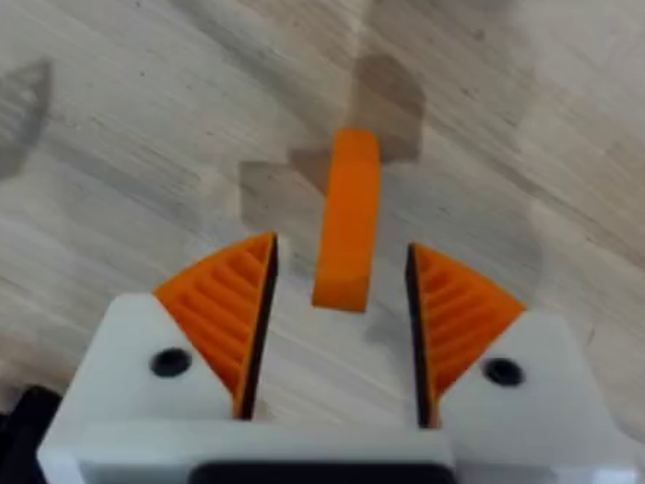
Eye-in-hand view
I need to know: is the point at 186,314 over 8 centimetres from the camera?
Yes.
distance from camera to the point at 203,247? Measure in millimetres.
The estimated depth of the point at 203,247 from the camera is 286 millimetres.
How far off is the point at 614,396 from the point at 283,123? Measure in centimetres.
The actual distance between the point at 283,123 and the point at 614,396 is close to 25.1 centimetres.
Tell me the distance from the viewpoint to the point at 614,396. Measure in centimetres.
The distance between the lens and the point at 614,396 is 32.0 centimetres.
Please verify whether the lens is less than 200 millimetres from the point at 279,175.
No.
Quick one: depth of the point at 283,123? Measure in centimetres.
Seen from the camera, the point at 283,123 lies at a depth of 25.0 centimetres.
